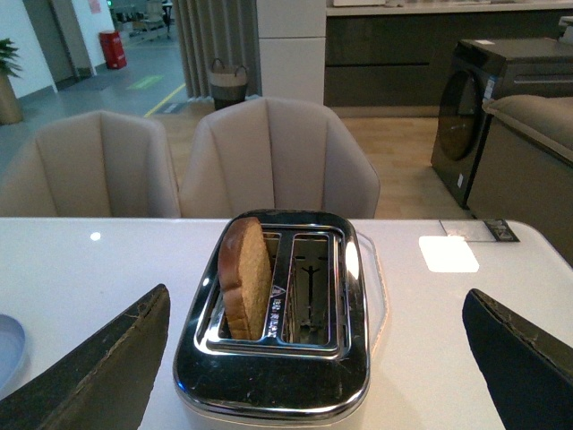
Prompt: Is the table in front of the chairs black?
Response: No, the table is white.

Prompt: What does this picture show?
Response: A shiny toaster with a slice of bread in one slot sits on a white table between two dark gripper fingers, with padded chairs and a room behind it.

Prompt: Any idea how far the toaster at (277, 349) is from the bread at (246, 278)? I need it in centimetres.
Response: around 6.4 cm

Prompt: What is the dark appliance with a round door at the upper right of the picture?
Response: It looks like a front-loading washing machine or dryer.

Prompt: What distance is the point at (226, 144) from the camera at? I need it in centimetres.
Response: around 86.2 cm

